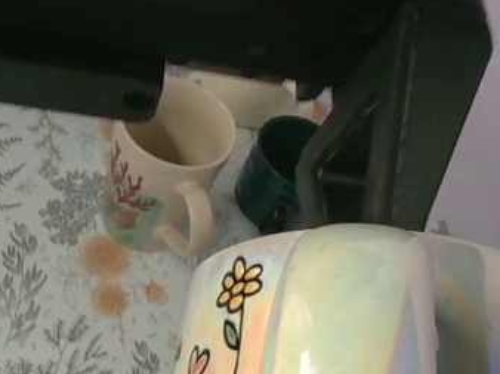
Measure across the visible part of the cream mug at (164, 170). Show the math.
Real size: about 15.0 cm
Edges: (147, 248), (185, 80)
Apparent size = sqrt((185 - 147)^2 + (248 - 80)^2) = 172 px
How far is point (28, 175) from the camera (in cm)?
56.1
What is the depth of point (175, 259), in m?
0.577
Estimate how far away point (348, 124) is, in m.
0.150
